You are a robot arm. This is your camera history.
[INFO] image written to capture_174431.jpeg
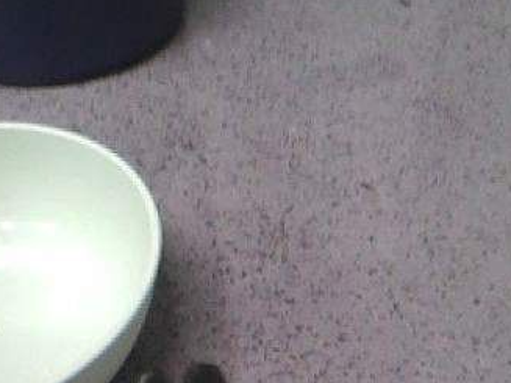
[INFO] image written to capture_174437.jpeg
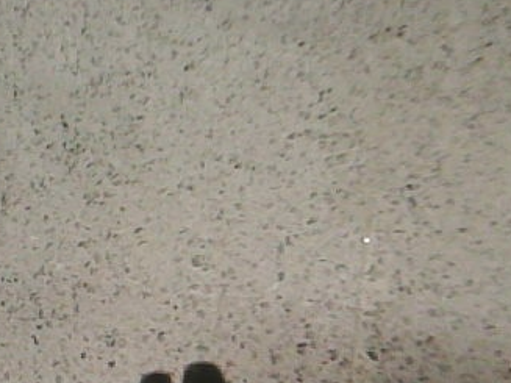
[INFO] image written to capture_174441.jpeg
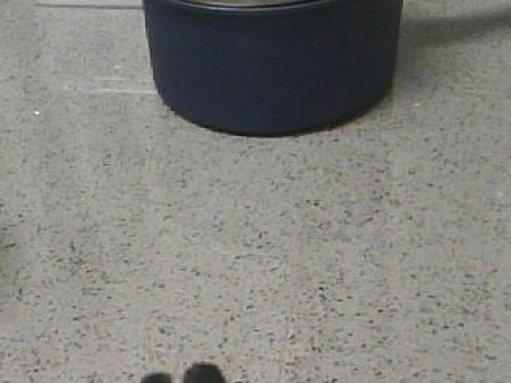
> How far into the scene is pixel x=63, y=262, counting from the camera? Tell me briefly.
0.383 m from the camera.
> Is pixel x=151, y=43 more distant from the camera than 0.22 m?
Yes
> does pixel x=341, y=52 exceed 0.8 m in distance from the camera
No
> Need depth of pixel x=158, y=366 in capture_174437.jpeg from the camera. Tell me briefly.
0.248 m.
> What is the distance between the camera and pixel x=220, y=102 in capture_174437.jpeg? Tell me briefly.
0.291 m, roughly.
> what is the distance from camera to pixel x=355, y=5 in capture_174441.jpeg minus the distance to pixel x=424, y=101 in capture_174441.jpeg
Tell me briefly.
Just about -0.065 m.
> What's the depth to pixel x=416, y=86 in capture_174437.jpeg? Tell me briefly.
Approximately 0.288 m.
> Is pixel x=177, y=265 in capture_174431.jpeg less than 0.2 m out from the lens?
No
